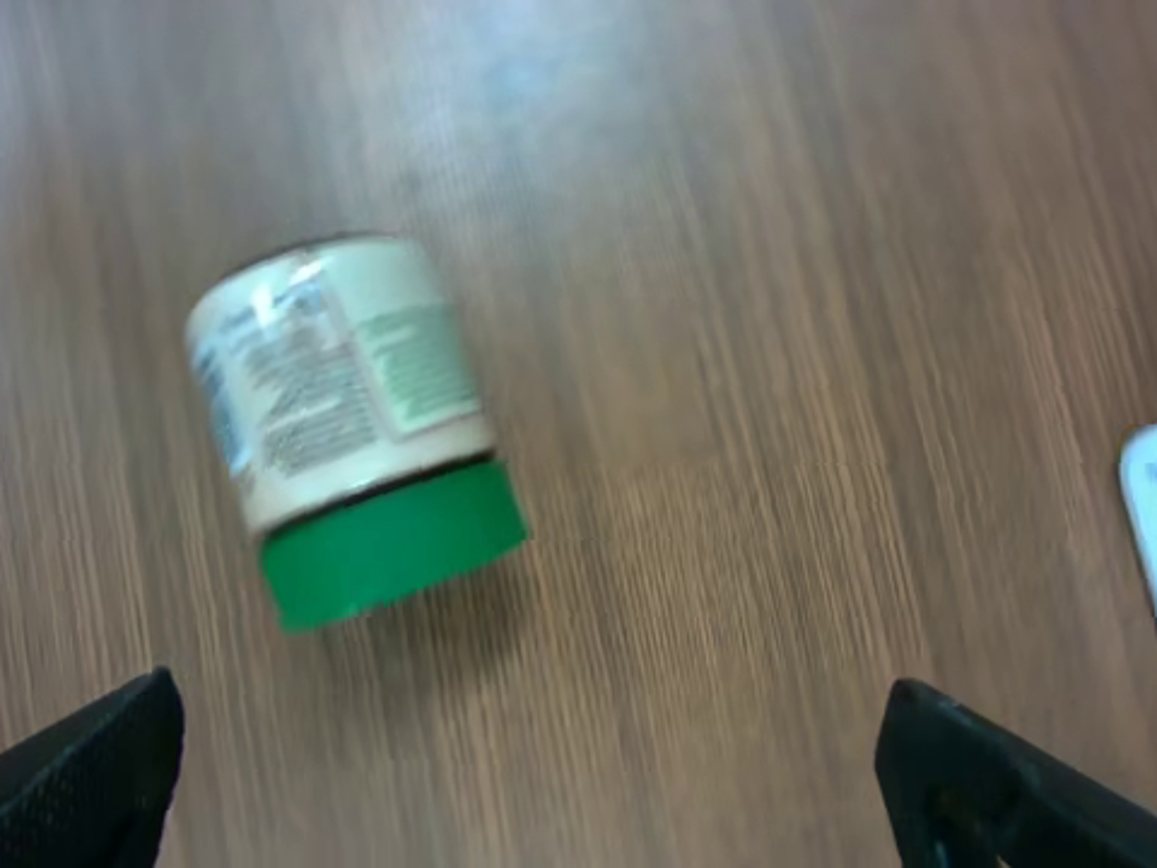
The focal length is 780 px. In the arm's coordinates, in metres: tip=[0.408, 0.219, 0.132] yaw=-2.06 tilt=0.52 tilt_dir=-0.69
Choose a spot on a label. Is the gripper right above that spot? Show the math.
Label: at (326, 348)
Going straight down, the gripper lands at: (474, 587)
Offset right in the picture ~ -0.036 m
Offset up in the picture ~ 0.060 m
Picture right, in the arm's axes = (cos(yaw), sin(yaw)) = (cos(-2.06), sin(-2.06)) = (-0.470, -0.883)
Picture up, in the arm's axes = (-sin(yaw), cos(yaw)) = (0.883, -0.470)
Move = offset right * picture right + offset up * picture up = -0.036 * (-0.470, -0.883) + 0.060 * (0.883, -0.470) = (0.070, 0.004) m
New position = tip + move = (0.408, 0.219) + (0.070, 0.004) = (0.478, 0.223) m
Distance to move = sqrt(0.070**2 + 0.004**2) = 0.070 m
Lined up (within 0.02 m)? 0.070 >= 0.02, so no
